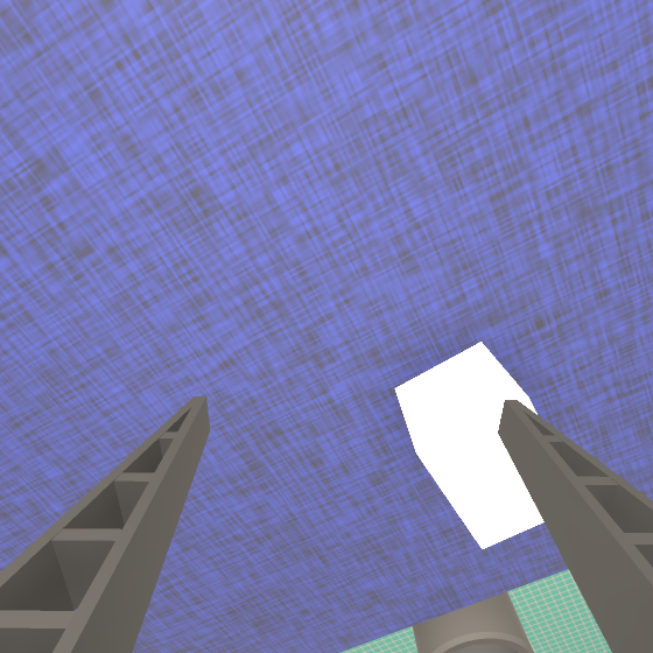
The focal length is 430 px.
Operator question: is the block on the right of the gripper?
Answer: Yes.
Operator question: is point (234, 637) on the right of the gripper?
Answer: No.
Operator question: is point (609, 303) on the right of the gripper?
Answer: Yes.
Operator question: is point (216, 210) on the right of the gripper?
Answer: No.
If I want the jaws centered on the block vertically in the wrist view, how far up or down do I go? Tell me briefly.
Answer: About 5.5 cm down.
